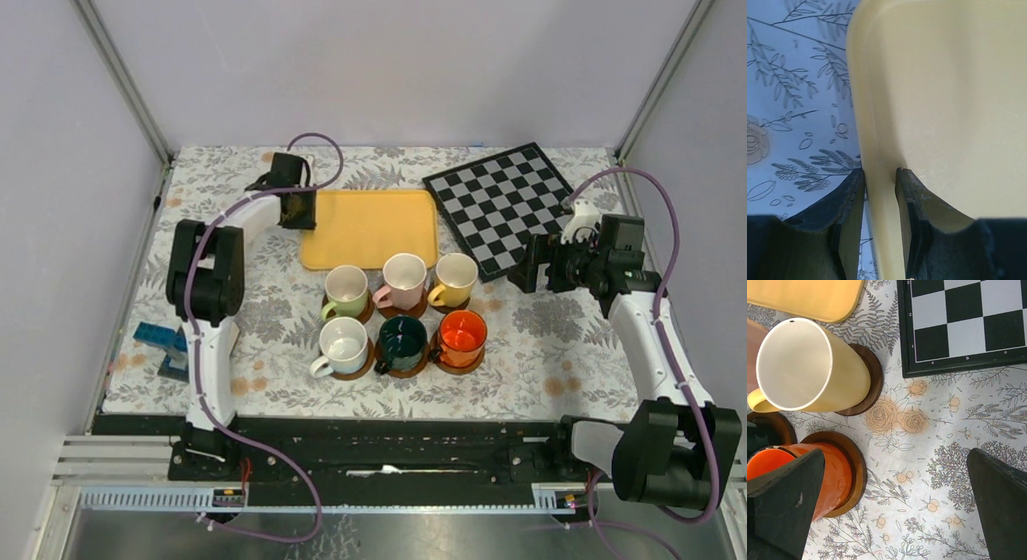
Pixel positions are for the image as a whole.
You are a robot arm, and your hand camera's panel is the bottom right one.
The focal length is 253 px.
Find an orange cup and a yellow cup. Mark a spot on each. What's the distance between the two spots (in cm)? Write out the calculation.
Orange cup: pixel (836, 476), depth ≈ 26.2 cm
Yellow cup: pixel (805, 367), depth ≈ 25.8 cm
Gap across the image ≈ 11.6 cm
Depth gap = 26.2 - 25.8 = 0.4 cm
Distance = √(gap across the image² + depth gap²) = √(11.6² + 0.4²) = 11.6 cm
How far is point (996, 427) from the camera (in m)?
0.263
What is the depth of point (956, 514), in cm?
27.6
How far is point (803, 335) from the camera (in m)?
0.231
